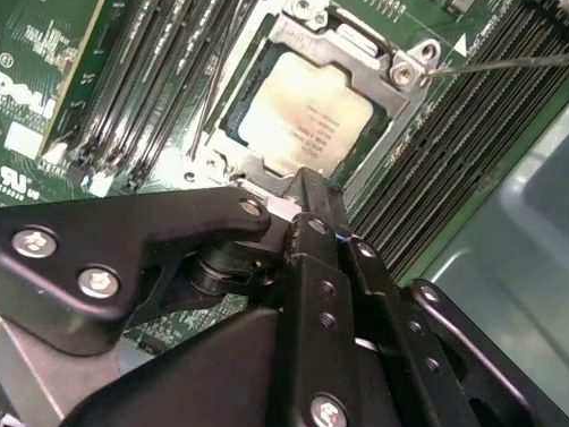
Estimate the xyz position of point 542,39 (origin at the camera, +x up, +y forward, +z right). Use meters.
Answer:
(0.069, 0.176, 0.101)

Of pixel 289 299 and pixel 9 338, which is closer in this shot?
pixel 9 338

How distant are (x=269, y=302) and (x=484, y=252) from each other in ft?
0.429

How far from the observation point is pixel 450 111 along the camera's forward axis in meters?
0.189

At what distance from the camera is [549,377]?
0.141m

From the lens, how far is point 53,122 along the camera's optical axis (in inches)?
6.00

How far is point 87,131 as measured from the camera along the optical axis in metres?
0.183

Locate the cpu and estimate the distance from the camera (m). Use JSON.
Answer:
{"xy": [300, 121], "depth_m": 0.181}

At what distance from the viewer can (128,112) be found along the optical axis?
18.2 centimetres

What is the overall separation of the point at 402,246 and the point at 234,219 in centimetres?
12.8

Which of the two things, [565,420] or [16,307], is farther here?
[565,420]

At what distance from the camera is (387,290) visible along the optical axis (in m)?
0.109

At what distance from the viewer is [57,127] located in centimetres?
15.8

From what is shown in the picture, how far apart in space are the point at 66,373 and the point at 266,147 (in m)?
0.134

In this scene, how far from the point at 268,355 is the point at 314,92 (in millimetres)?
124

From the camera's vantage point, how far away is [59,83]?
0.589ft

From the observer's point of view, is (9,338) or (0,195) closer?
(9,338)

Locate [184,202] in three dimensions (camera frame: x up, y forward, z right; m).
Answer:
(0.003, 0.102, -0.023)
